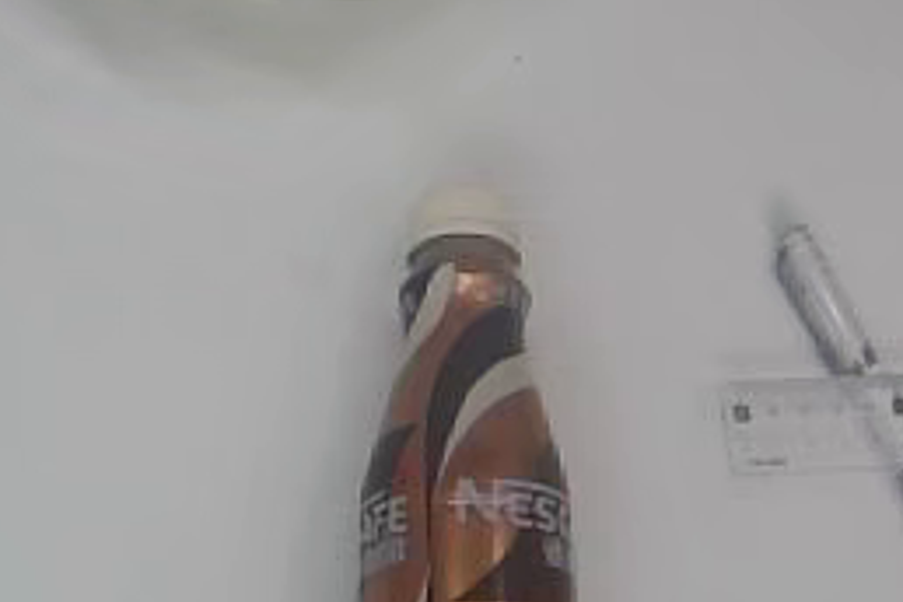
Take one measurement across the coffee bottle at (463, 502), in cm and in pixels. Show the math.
Actual size ≈ 5.4 cm
Endpoints: (362, 502), (568, 502)
Size in the image = 568 - 362 = 206 px
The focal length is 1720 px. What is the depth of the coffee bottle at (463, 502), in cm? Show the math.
Distance = focal length * actual size / size in the image = 1720 * 5.4 / 206 = 45.1 cm
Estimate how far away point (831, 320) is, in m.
0.525
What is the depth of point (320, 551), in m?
0.484
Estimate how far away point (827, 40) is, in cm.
57.5
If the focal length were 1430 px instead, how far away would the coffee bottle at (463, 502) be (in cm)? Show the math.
Distance = focal length * actual size / size in the image = 1430 * 5.4 / 206 = 37.5 cm
